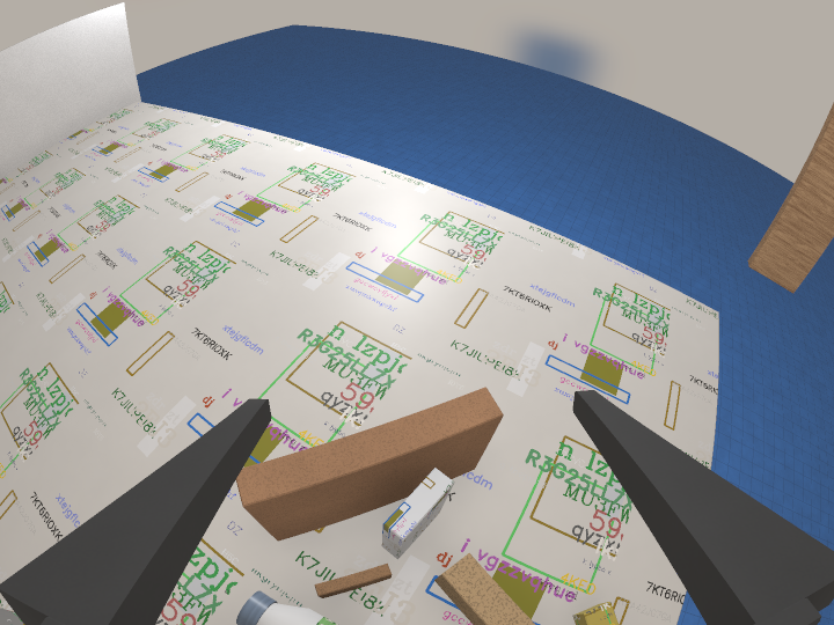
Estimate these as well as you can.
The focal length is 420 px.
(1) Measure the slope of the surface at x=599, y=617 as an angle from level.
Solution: roughly 0°
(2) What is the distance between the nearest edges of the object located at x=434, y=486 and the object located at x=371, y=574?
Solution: roughly 1.0 centimetres
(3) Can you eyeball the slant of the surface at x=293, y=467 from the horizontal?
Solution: roughly 0°
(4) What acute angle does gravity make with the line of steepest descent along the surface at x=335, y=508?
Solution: roughly 0°
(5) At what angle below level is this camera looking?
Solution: roughly 47°
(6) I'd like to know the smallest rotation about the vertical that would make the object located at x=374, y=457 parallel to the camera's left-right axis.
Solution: roughly 24°
